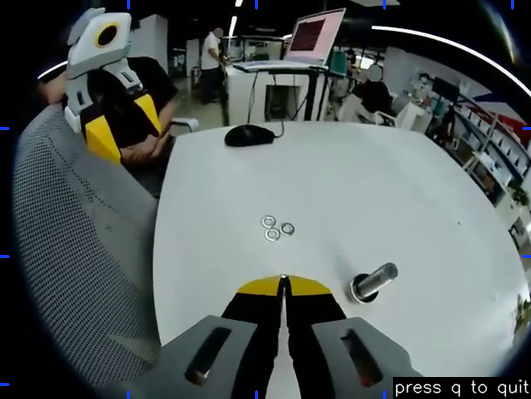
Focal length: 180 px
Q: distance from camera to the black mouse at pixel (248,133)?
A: 36.0 cm.
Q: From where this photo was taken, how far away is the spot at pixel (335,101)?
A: 319.3 cm.
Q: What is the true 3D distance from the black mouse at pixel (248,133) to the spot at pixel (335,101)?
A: 365.8 cm.
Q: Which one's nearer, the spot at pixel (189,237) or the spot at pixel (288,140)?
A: The spot at pixel (189,237).
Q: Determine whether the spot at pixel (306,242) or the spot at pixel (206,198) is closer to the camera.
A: The spot at pixel (306,242).
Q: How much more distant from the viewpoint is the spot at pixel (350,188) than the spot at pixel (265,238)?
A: 8.4 cm.
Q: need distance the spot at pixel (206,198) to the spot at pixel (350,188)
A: 24.7 cm.
